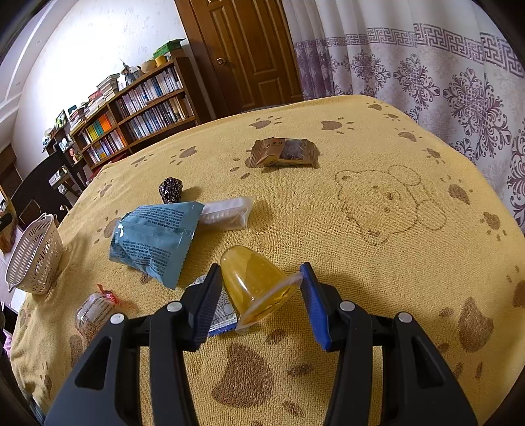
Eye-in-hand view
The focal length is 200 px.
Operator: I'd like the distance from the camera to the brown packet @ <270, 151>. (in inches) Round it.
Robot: Approx. 9 in.
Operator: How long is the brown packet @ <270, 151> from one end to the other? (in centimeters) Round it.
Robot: Approx. 9 cm.
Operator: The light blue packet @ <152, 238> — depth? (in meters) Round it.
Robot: Approx. 0.15 m.
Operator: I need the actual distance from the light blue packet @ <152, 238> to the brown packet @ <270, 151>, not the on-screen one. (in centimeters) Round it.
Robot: Approx. 16 cm.
